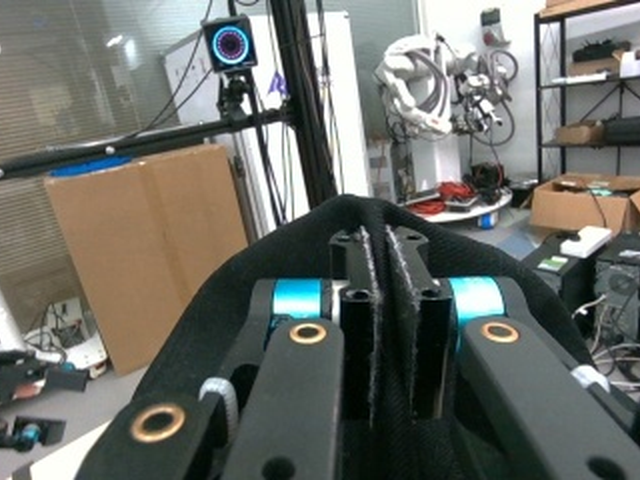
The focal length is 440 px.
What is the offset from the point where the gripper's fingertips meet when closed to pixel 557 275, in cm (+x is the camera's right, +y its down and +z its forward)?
(77.2, 10.9, 130.1)

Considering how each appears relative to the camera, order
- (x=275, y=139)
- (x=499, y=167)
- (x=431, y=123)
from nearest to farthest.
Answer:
(x=275, y=139)
(x=431, y=123)
(x=499, y=167)

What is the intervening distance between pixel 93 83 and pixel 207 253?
125.7cm

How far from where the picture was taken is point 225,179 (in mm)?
2038

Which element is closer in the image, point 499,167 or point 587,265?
point 587,265

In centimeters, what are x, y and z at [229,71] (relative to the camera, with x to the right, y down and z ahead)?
(-24.8, -46.2, 119.0)

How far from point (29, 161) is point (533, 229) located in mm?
2672

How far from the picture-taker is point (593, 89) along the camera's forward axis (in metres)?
2.749

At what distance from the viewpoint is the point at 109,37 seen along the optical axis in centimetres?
243.5

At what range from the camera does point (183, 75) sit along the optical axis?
2389 millimetres

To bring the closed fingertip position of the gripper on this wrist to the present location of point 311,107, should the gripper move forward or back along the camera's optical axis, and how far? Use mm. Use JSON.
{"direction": "forward", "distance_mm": 1268}

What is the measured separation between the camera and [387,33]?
9.950ft

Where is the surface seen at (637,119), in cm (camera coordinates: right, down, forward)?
(184.8, -70.7, 247.2)

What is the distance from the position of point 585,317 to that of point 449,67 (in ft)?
6.452

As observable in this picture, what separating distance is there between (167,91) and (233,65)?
1.666 metres

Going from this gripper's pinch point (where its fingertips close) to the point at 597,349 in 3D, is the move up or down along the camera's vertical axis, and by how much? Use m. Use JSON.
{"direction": "down", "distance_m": 0.382}

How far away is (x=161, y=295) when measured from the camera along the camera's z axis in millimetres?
1975

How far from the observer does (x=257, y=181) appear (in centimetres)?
202.8

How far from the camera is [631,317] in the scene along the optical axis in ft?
4.782

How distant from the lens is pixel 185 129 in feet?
4.118

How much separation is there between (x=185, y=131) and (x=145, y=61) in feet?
5.298

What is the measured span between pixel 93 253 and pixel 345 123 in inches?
55.60

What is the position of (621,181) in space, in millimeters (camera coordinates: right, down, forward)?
(1732, -340, 2446)

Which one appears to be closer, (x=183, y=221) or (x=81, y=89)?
(x=183, y=221)

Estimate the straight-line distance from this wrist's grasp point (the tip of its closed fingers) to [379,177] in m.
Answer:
3.087

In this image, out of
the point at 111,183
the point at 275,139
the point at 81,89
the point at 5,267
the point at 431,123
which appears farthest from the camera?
the point at 431,123

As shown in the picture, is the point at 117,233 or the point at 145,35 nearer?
the point at 117,233
